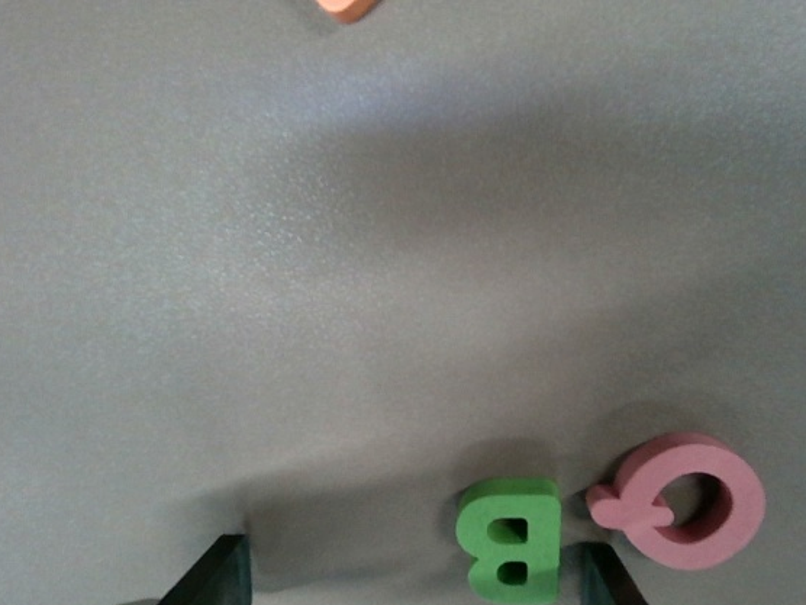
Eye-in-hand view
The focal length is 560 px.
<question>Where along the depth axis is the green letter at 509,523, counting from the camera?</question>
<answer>13.9 cm, roughly.</answer>
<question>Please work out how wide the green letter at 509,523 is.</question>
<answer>Looks like 2.4 cm.</answer>
